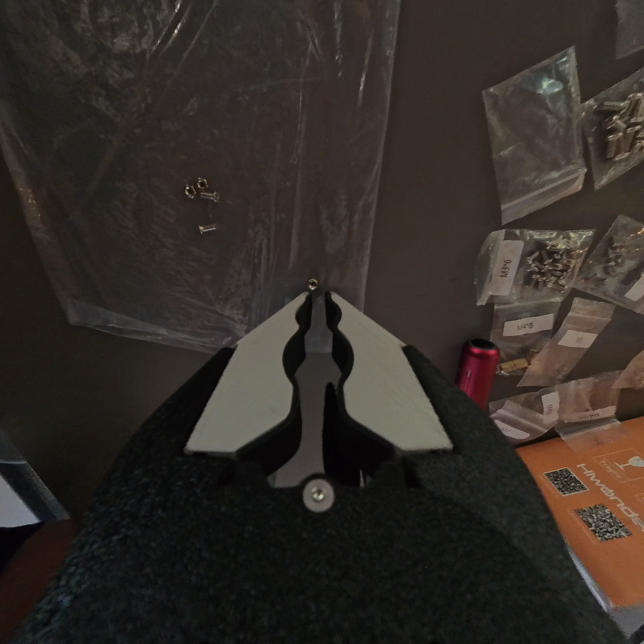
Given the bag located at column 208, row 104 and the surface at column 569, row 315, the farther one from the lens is the surface at column 569, row 315.
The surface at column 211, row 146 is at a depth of 127 millimetres.
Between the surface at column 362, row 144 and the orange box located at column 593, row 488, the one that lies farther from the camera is the orange box located at column 593, row 488.
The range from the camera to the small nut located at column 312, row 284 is 155 millimetres.
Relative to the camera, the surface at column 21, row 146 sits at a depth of 125 millimetres.
